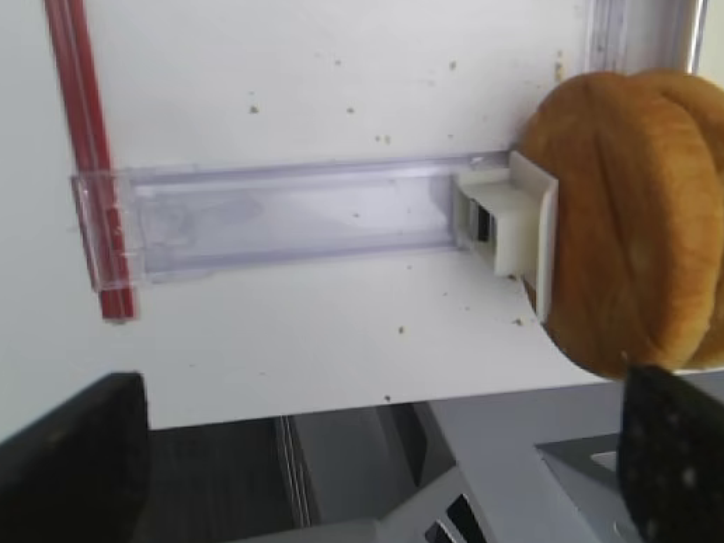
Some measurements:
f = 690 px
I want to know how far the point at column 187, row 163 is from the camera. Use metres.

0.222m

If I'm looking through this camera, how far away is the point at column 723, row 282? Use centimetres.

18.6cm

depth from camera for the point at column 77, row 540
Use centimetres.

8.4cm

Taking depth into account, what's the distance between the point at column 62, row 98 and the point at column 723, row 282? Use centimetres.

19.7cm

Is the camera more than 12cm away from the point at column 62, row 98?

yes

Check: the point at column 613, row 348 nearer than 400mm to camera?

yes

